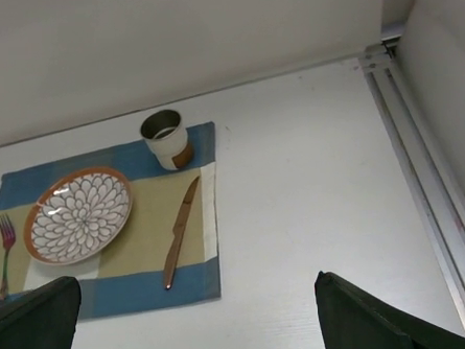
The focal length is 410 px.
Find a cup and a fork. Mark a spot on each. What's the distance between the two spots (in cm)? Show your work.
Cup: pixel (163, 132), depth ≈ 74.2 cm
Fork: pixel (7, 234), depth ≈ 76.9 cm
Difference in the image plane ≈ 34.8 cm
Depth difference = 76.9 − 74.2 = 2.7 cm
Straight-line distance = √(difference in the image plane² + depth difference²) = √(34.8² + 2.7²) = 34.9 cm
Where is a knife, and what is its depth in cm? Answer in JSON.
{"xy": [184, 211], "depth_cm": 67.8}
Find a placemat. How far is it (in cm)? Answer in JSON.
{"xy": [121, 278], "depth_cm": 63.9}
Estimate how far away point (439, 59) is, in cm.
65.8
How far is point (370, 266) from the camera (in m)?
0.544
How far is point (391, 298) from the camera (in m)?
0.513
